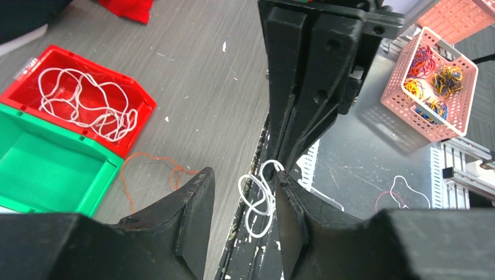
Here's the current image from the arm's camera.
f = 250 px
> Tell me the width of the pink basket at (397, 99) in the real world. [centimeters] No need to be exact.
24 centimetres
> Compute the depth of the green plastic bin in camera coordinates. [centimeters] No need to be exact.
41 centimetres
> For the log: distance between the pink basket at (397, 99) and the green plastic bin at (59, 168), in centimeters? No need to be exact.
76 centimetres
